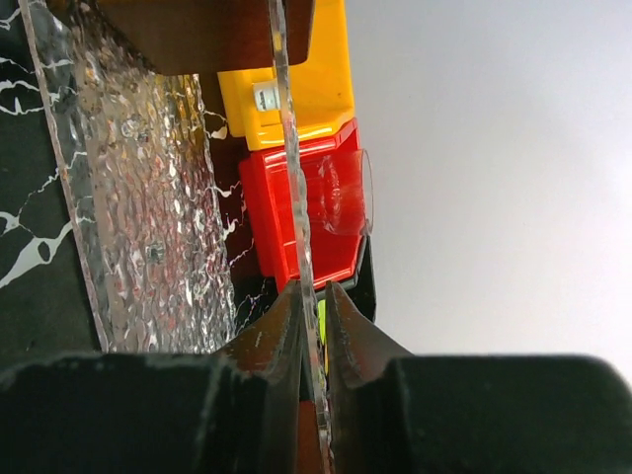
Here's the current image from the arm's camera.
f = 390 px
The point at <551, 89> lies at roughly 20.3 in from the camera.
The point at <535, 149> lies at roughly 21.4 in from the camera.
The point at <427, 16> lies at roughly 20.6 in from the camera.
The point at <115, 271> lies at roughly 6.9 in from the camera.
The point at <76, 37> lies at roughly 6.3 in from the camera.
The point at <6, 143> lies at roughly 5.2 in from the camera.
